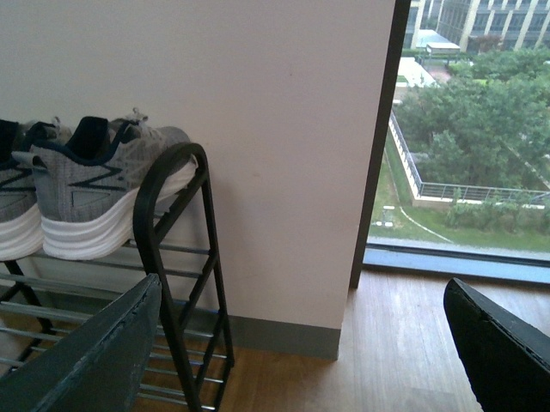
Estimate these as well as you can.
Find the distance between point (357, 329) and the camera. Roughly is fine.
91 centimeters, roughly.

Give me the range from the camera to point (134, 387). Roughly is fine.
I'd estimate 8 centimeters.

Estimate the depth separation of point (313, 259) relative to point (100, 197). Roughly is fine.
Around 29 centimeters, I think.

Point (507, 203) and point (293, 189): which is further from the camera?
Point (507, 203) is more distant.

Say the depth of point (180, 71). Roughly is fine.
It's roughly 47 centimeters from the lens.

